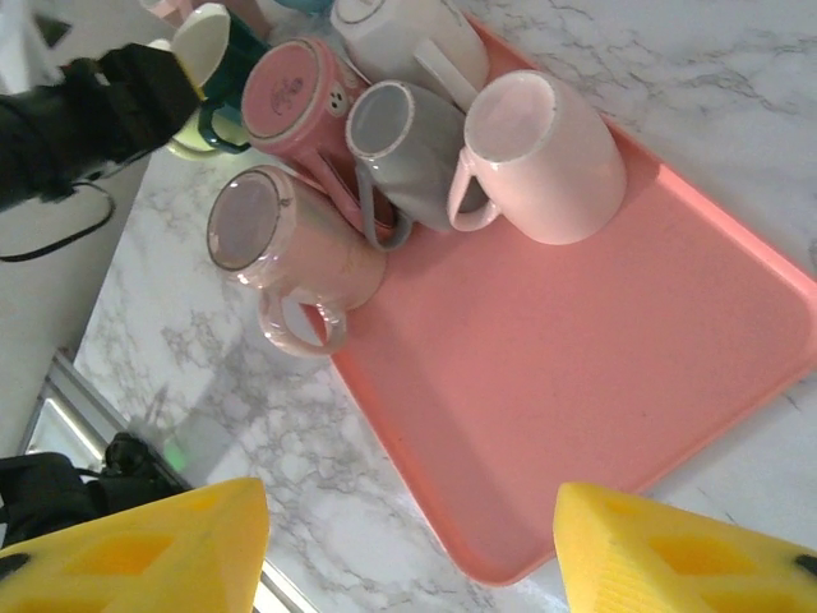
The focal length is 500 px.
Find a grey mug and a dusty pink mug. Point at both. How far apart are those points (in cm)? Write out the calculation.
Grey mug: pixel (397, 153), depth ≈ 30.3 cm
Dusty pink mug: pixel (295, 249), depth ≈ 33.0 cm
Offset across the image ≈ 8.7 cm
Depth offset = 33.0 - 30.3 = 2.7 cm
Straight-line distance = √(offset across the image² + depth offset²) = √(8.7² + 2.7²) = 9.1 cm
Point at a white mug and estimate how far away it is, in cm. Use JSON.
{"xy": [402, 38], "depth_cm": 32.5}
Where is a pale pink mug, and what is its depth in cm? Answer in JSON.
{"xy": [549, 153], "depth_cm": 25.5}
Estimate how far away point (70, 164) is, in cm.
31.0
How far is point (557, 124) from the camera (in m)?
0.25
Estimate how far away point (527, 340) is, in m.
0.34
